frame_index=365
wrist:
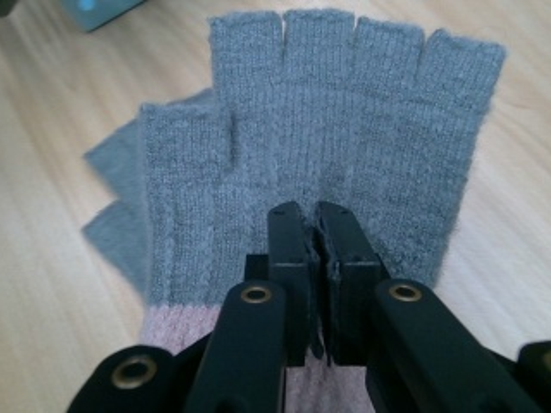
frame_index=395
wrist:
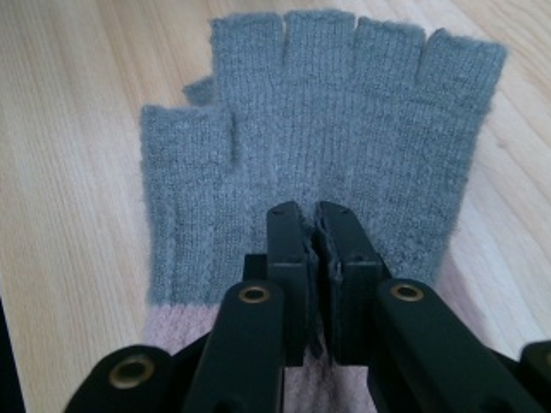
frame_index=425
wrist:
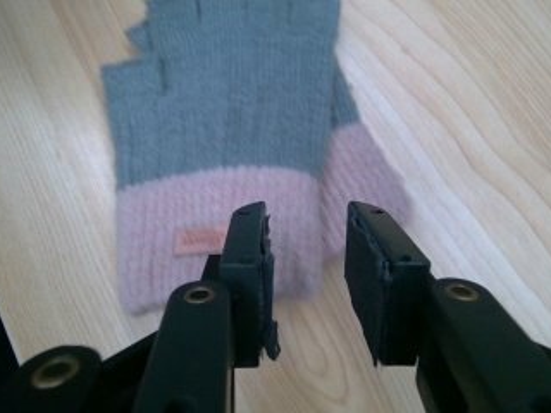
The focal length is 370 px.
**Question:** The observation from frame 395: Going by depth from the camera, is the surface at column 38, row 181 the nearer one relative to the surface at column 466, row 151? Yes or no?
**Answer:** no

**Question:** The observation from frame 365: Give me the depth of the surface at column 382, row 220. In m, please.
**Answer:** 0.122

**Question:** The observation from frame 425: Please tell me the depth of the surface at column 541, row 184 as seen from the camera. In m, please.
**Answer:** 0.179

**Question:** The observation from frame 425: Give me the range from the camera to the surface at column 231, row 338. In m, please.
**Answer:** 0.062

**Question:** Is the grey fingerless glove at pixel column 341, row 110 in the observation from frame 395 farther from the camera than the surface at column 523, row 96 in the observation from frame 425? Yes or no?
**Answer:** no

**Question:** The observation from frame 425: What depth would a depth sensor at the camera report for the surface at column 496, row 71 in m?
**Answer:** 0.191

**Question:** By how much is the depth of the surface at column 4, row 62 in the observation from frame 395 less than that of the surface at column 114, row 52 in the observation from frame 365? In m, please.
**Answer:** 0.073

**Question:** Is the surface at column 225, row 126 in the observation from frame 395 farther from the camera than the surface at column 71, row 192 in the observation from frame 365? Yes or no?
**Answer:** no

